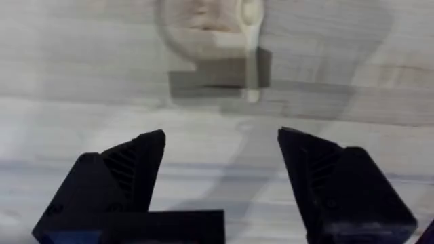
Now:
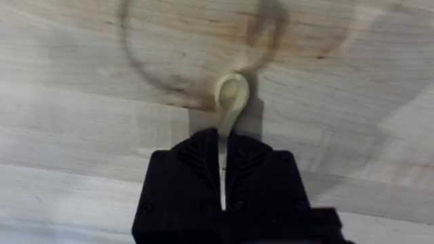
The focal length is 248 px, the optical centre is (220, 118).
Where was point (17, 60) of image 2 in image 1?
out of view
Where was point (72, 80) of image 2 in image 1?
[113, 12]
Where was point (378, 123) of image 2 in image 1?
[361, 30]
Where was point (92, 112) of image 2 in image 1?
[129, 41]
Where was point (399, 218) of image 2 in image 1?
[388, 123]
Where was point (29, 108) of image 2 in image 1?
[77, 42]
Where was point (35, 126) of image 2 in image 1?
[82, 59]
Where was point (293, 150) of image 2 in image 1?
[295, 63]
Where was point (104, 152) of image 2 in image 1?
[139, 80]
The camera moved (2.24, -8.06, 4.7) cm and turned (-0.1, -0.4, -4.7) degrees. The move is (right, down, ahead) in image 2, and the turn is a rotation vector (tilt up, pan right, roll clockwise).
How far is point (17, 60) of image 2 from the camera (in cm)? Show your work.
Match in image 1: out of view, so can't triangulate
Estimated depth ≈ 18.3 cm
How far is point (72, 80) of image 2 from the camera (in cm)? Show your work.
Match in image 1: (113, 12)
Lens distortion: small
With the camera's turn undone = (113, 12) rotated by (0.1, 0.4, 4.7) degrees = (124, 3)
Disparity in y = 3 - 80 = -77 px
Pixels from centre = 3 - 118 = -115 px
Depth = (focal length · move down - pixels from centre · move ahead) / disparity = (248 · (-8.06) - (-115) · 4.7) / (-77) = (-1998.88 - (-540.5)) / (-77) = -1458.38 / (-77) = 18.9 cm
